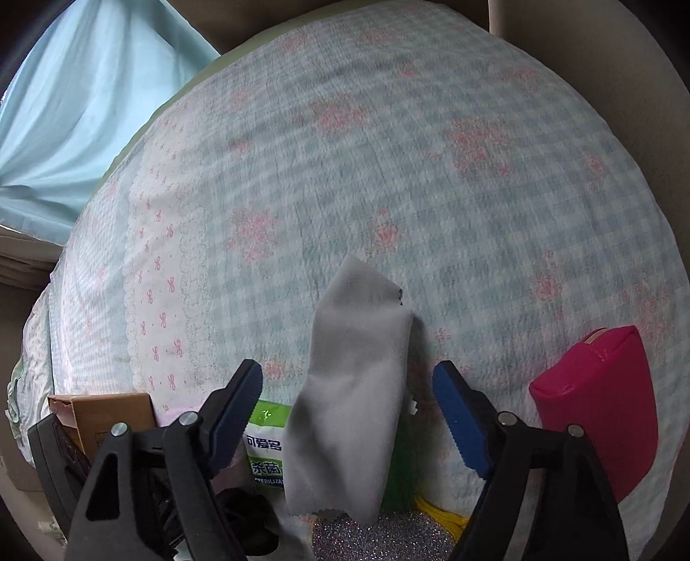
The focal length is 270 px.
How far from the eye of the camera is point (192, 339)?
0.196m

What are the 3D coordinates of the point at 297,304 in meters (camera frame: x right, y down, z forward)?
(-0.030, 0.005, 0.163)

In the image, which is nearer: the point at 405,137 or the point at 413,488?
the point at 413,488

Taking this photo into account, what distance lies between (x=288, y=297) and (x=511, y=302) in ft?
0.432

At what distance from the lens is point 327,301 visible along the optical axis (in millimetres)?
130

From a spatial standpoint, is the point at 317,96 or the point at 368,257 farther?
the point at 317,96

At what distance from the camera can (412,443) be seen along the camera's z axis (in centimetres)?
12.7

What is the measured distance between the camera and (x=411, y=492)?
0.116 meters

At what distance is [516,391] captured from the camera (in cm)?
11.3

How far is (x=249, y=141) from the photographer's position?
20.5cm

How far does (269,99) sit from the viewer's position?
0.685 ft

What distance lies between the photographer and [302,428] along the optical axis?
0.116 m

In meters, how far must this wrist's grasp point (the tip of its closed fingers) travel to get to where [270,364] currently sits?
0.063

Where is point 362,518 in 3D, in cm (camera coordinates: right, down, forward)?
(0.7, 10.1, 8.8)

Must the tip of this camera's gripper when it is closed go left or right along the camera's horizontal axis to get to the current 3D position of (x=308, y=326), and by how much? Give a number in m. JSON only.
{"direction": "left", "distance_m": 0.024}

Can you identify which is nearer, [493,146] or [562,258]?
[562,258]

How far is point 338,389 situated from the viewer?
0.377 feet

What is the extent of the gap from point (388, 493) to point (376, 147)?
21.3cm

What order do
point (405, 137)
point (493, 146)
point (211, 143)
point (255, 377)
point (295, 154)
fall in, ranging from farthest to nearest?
point (211, 143), point (295, 154), point (405, 137), point (493, 146), point (255, 377)

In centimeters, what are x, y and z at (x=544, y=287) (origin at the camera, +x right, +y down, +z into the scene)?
(10.8, -0.5, 11.5)

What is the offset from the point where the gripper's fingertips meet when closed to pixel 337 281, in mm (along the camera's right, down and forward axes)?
(-6, -44, 11)

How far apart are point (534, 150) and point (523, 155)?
1.1 cm

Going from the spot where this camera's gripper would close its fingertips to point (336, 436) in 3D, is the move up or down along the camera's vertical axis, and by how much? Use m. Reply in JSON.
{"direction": "down", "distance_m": 0.025}

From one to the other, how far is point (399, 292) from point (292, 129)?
6.51 inches

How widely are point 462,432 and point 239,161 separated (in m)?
0.252

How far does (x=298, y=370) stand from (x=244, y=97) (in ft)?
0.974

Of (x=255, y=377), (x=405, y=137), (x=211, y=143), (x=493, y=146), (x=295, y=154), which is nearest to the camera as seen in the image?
(x=255, y=377)
